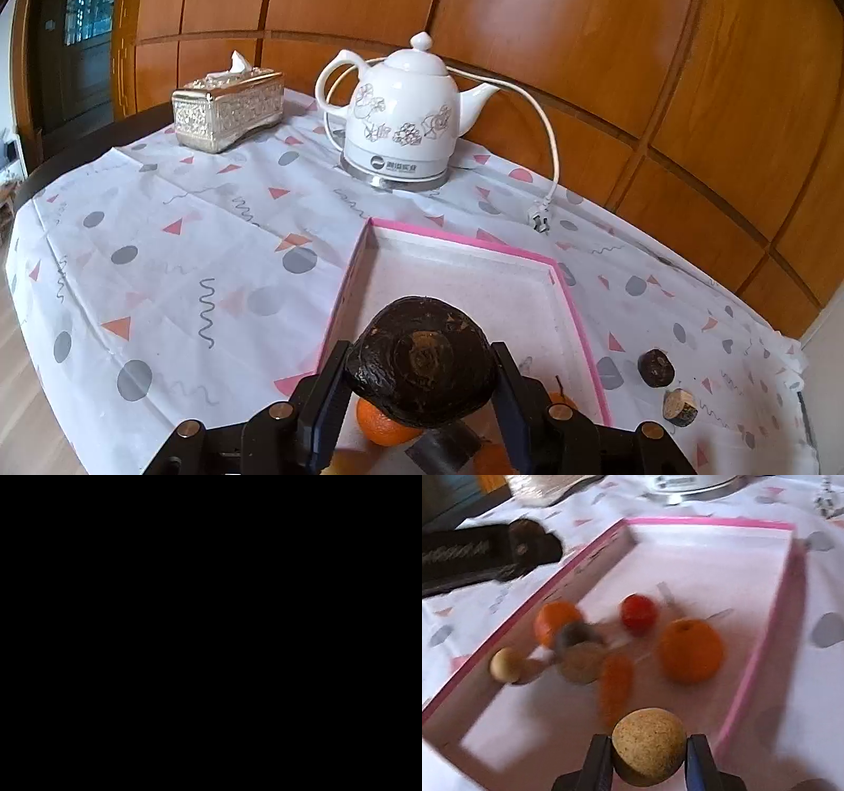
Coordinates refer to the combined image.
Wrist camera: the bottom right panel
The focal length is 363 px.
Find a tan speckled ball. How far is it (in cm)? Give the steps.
Pixel: (649, 746)
Endpoints: (646, 708), (653, 786)
Span in the image = sqrt((653 - 646)^2 + (786 - 708)^2) = 78 px
Physical span: about 2.6 cm
Depth = focal length * physical span / span in the image = 363 * 2.6 / 78 = 12.1 cm
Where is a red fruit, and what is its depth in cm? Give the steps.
Pixel: (639, 612)
Endpoints: (621, 601), (654, 627)
Span in the image = sqrt((654 - 621)^2 + (627 - 601)^2) = 42 px
Physical span: about 3.0 cm
Depth = focal length * physical span / span in the image = 363 * 3.0 / 42 = 25.9 cm
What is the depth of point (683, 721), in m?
0.204
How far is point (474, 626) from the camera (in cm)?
33.9
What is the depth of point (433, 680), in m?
0.293
